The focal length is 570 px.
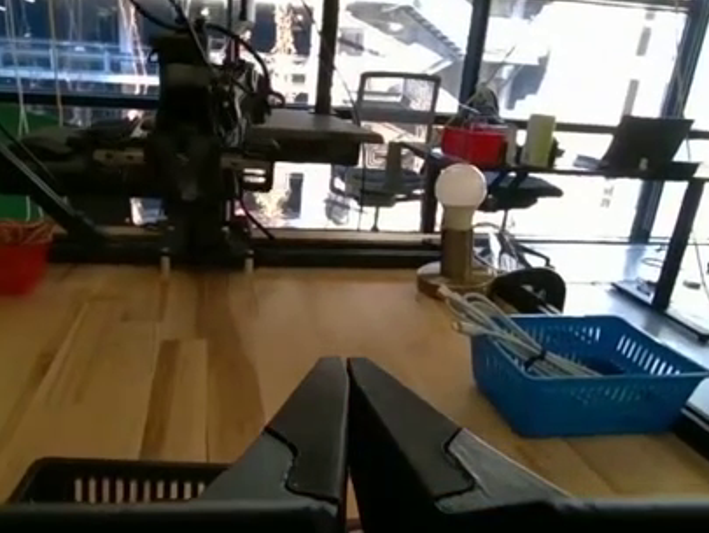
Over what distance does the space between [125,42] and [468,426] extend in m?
3.52

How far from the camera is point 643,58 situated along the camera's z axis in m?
3.92

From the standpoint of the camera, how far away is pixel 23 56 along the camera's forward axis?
321.1 cm

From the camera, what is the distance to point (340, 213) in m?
3.42

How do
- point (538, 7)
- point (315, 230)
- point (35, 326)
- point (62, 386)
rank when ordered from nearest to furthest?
1. point (62, 386)
2. point (35, 326)
3. point (315, 230)
4. point (538, 7)

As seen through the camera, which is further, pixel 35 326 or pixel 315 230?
pixel 315 230

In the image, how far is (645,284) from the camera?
3761 millimetres

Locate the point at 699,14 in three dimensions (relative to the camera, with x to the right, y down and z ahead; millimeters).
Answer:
(2199, -1613, 3894)

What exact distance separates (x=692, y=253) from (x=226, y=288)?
164.81 inches

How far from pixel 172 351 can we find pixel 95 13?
11.174 feet

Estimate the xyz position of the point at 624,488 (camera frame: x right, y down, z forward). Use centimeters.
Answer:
(18.2, 15.1, 39.9)

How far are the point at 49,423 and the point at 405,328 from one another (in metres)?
0.36

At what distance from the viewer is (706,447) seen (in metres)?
0.45

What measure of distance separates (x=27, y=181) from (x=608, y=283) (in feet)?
12.20

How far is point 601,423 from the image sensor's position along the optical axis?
44.9 cm

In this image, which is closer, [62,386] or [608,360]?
[62,386]

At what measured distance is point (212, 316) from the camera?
589mm

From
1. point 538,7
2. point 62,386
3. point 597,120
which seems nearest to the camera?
point 62,386

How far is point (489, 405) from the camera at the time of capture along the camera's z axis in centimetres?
48.5

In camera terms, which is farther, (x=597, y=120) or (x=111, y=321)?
(x=597, y=120)

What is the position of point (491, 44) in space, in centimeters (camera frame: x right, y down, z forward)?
(85.1, -140.1, 371.7)

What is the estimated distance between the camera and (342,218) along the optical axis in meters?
3.43
